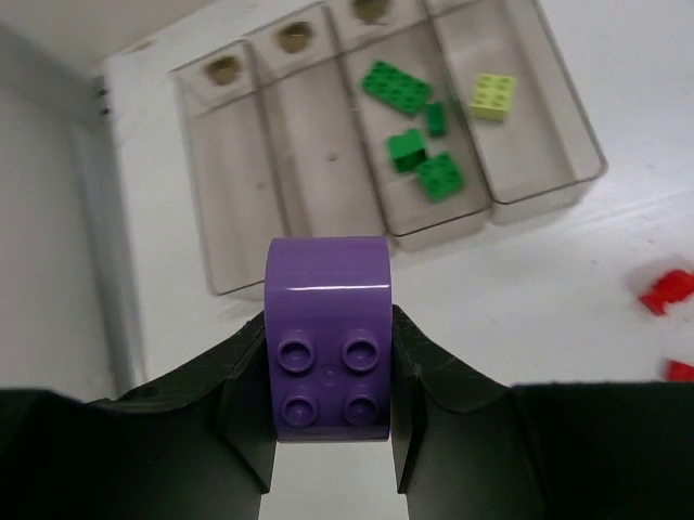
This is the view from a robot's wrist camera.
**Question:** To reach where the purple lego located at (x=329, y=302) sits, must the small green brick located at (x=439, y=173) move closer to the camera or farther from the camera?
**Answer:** Closer.

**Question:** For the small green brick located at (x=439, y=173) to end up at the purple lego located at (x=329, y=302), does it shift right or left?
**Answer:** Left.

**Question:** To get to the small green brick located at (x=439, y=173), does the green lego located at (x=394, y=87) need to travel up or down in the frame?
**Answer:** Down.

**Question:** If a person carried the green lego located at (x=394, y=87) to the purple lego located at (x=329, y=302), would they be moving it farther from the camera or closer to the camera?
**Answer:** Closer.

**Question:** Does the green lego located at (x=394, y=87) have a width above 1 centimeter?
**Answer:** Yes.

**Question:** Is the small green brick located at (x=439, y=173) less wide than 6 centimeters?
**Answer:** Yes.

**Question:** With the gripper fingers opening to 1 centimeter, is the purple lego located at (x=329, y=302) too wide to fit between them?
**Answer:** Yes.

